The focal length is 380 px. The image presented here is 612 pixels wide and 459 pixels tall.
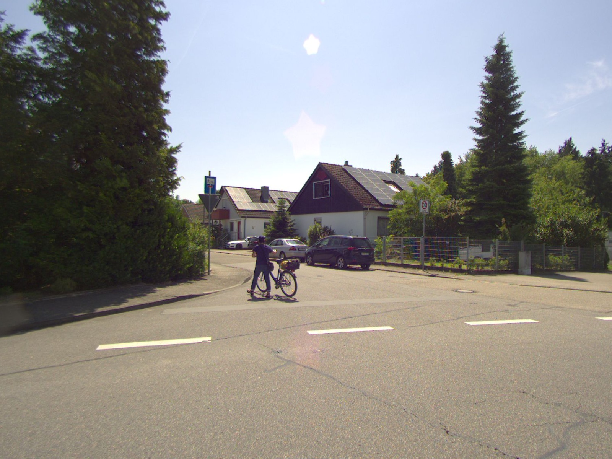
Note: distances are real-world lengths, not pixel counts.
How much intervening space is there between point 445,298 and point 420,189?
1643 cm

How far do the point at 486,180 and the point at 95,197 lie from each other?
20.0 m

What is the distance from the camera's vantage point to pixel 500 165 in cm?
2177

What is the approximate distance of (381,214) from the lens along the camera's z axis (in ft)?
91.6

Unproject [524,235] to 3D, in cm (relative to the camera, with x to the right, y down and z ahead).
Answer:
(1283, 33, 2163)

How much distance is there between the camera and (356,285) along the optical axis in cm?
1131

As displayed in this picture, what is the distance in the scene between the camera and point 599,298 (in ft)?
30.5

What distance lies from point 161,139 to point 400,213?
1944cm

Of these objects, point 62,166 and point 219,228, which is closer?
point 62,166

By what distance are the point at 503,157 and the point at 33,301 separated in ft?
77.6

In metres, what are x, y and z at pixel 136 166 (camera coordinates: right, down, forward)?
(-4.41, -1.58, 10.01)

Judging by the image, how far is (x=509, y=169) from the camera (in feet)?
73.2

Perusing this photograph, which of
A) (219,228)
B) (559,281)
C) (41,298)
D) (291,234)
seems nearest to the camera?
(41,298)

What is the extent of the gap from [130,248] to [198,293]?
2106 mm

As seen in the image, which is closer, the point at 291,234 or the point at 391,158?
the point at 291,234

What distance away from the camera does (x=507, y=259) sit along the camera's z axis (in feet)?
61.8

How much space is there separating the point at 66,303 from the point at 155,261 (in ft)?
9.77

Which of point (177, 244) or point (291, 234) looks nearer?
point (177, 244)

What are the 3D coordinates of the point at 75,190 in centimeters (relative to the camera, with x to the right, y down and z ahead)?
(-571, -93, 960)

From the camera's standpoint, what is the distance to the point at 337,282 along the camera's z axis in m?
12.1

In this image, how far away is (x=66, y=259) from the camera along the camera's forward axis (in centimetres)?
919

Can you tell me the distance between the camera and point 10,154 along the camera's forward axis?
9105mm

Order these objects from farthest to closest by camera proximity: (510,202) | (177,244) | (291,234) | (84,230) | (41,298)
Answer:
(291,234)
(510,202)
(177,244)
(84,230)
(41,298)
